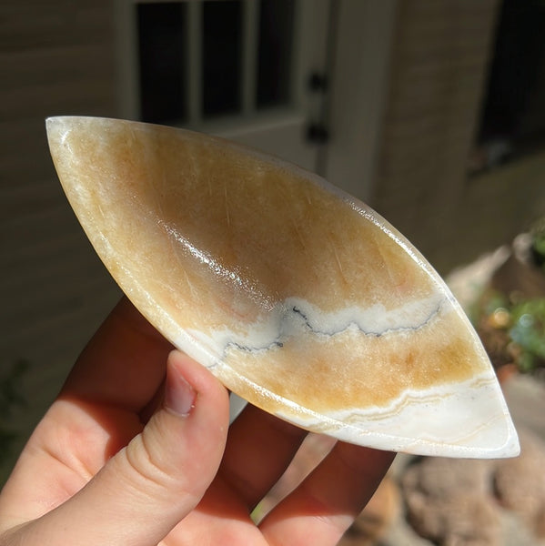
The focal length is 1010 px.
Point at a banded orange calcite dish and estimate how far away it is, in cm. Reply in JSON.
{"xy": [284, 288], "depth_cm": 29.0}
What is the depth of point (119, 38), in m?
0.413
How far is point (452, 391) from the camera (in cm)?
27.6
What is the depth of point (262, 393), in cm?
26.6
